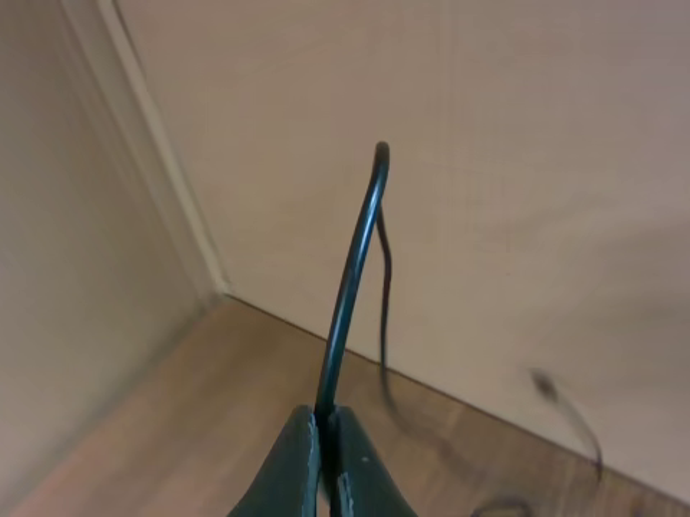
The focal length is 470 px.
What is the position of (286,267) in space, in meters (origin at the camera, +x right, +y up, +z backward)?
(-0.072, -0.012, -0.573)

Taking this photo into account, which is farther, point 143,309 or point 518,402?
point 143,309

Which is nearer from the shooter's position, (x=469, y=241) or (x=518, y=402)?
(x=469, y=241)

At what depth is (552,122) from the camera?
294 mm

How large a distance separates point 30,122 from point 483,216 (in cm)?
43.0

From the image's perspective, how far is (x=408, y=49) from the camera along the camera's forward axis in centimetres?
31.7

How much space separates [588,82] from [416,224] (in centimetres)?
17.6

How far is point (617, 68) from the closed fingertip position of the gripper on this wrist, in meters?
0.261

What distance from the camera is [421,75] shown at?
324mm

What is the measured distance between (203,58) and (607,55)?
0.337m

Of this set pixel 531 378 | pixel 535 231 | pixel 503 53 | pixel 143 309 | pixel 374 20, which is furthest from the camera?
pixel 143 309

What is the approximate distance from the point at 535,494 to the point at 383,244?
0.964 ft

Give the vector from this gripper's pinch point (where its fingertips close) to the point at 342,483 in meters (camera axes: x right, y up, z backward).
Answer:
(0.004, 0.004, 0.032)

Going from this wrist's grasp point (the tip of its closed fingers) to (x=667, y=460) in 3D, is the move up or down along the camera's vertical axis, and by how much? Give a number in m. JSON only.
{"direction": "down", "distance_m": 0.143}

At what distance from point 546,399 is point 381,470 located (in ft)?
1.469

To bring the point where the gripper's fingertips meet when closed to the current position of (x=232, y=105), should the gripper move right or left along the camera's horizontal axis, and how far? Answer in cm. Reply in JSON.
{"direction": "left", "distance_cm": 10.6}

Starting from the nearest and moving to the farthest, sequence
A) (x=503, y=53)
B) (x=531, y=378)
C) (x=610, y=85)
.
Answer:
(x=610, y=85) < (x=503, y=53) < (x=531, y=378)

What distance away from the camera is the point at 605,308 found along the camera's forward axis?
35.4 cm

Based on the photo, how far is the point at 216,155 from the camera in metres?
0.513

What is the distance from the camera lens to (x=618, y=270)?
33.1 centimetres

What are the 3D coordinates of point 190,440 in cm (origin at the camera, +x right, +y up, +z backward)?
(-18.4, -21.6, -54.5)

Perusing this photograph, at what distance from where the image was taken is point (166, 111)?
1.693 ft

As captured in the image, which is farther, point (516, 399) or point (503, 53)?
point (516, 399)

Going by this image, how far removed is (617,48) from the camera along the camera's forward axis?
25.1 cm

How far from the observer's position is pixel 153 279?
1.998 feet

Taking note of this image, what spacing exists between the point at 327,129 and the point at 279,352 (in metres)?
0.333

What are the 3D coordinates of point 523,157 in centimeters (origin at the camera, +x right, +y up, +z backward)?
(12.0, 6.8, -31.8)
